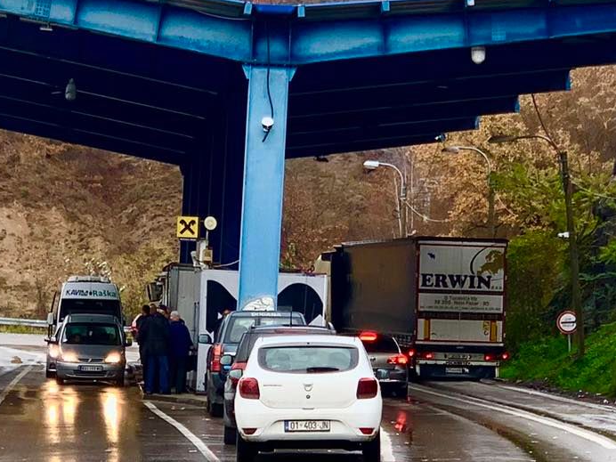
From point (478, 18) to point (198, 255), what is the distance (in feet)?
56.6

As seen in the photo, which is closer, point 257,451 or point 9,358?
point 257,451

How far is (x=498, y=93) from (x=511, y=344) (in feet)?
49.6

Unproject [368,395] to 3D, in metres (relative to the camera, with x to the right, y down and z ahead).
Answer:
(0.70, 1.90, 23.31)

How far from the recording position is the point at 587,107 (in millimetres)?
73563

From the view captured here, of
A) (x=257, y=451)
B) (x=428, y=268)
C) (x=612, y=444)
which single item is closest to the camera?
(x=257, y=451)

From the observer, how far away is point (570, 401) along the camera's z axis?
156ft

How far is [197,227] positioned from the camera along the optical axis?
56.9 m

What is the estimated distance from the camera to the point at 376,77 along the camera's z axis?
4971cm

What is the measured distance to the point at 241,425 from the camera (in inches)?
910

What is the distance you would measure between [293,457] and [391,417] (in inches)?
456

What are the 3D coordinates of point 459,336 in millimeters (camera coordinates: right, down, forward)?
(3946, 2734, 52626)

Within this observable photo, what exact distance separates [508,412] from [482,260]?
12534mm

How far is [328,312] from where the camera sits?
5649 cm

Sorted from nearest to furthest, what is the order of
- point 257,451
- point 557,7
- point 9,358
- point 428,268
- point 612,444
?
point 257,451 → point 612,444 → point 557,7 → point 428,268 → point 9,358

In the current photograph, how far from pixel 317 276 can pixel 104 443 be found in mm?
20876

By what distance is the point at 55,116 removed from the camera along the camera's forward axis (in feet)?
224

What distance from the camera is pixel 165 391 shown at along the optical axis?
45183mm

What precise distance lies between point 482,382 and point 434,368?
17.5 feet

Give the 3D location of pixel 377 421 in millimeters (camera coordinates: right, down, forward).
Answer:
(807, 2204, 23379)

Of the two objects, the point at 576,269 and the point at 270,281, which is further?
the point at 576,269

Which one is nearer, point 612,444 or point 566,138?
point 612,444

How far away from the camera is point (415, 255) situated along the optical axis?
168 feet
